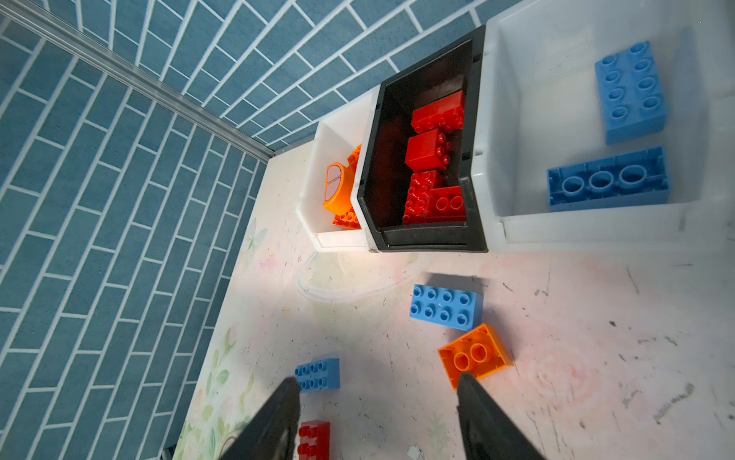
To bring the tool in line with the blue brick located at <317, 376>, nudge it left.
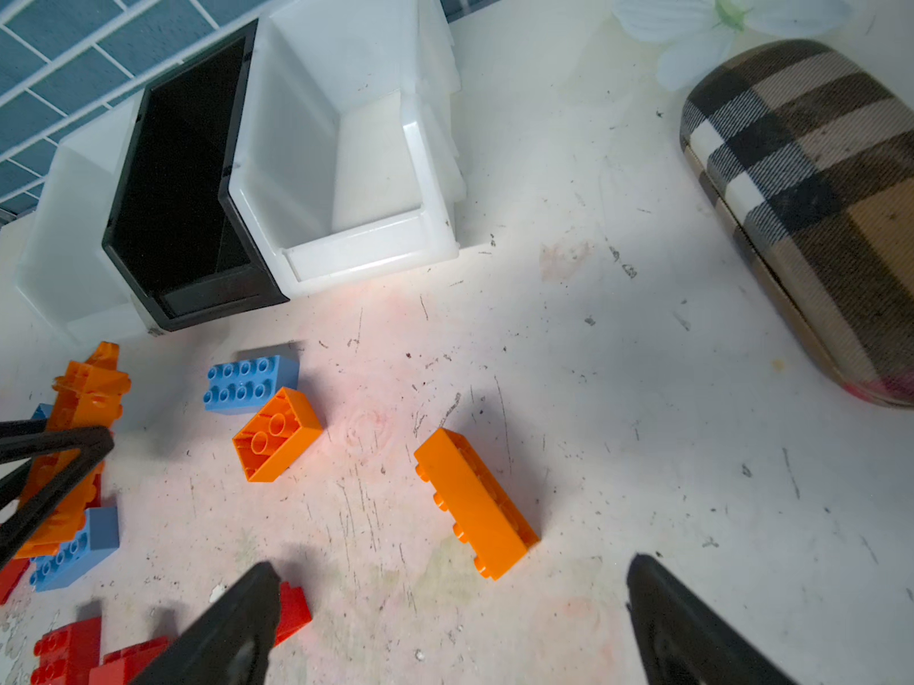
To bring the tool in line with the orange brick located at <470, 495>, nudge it right.
